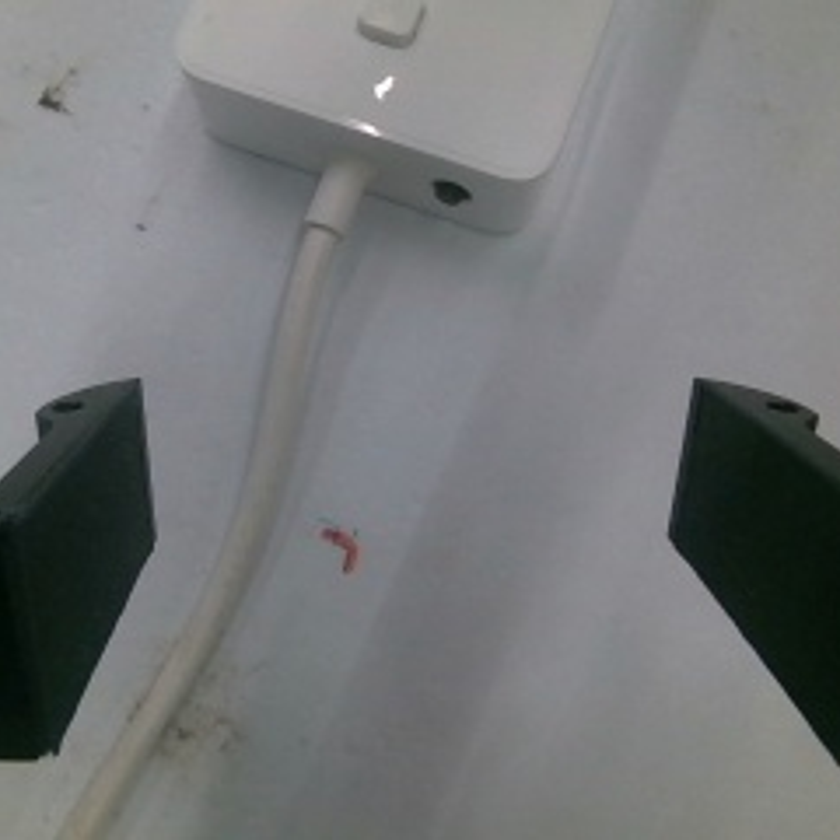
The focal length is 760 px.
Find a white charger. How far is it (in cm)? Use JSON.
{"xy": [425, 89], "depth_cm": 15.8}
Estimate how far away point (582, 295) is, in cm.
18.0
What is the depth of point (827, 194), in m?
0.179
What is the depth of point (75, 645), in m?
0.084
